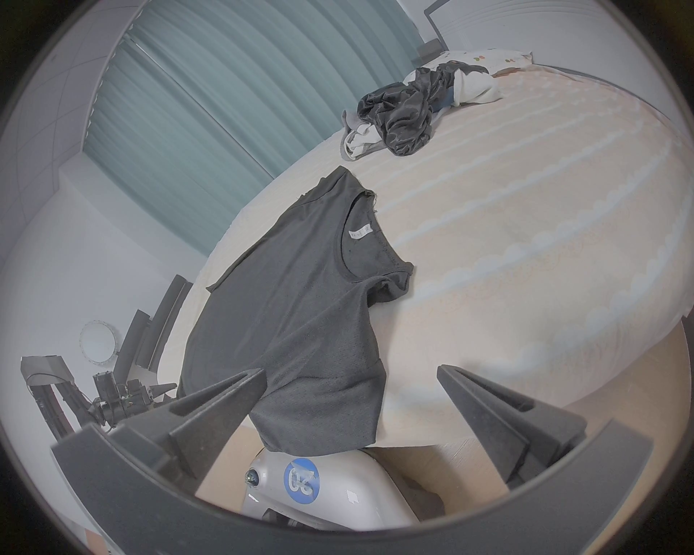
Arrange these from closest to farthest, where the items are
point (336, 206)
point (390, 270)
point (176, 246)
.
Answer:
point (390, 270), point (336, 206), point (176, 246)

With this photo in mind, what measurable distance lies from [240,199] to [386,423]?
2.17m

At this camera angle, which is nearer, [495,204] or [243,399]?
[243,399]

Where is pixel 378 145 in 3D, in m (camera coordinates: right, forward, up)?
(0.076, 0.391, 0.318)

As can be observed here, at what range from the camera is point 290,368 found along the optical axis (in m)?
0.19

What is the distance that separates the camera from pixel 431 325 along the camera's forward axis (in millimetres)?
137

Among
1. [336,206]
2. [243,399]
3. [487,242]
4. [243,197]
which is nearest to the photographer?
[243,399]

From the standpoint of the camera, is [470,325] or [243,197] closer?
[470,325]

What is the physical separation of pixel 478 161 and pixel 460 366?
0.850 ft

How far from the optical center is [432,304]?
0.14 m

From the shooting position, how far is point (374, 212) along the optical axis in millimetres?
265

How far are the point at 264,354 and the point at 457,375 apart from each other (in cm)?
22.4

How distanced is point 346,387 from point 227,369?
9.67 inches

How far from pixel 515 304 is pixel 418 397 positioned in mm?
96

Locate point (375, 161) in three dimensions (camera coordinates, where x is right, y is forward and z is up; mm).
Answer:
(63, 374, 259)

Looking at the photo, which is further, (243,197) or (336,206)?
(243,197)

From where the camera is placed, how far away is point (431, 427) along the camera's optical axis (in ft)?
0.33

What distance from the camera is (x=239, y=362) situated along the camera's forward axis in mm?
252

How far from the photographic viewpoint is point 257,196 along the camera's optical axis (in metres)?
1.24

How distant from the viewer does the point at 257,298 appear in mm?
326

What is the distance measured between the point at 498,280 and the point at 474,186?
5.12 inches

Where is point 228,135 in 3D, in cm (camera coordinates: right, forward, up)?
(-102.7, 120.5, 123.5)

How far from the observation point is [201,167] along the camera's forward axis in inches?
53.97
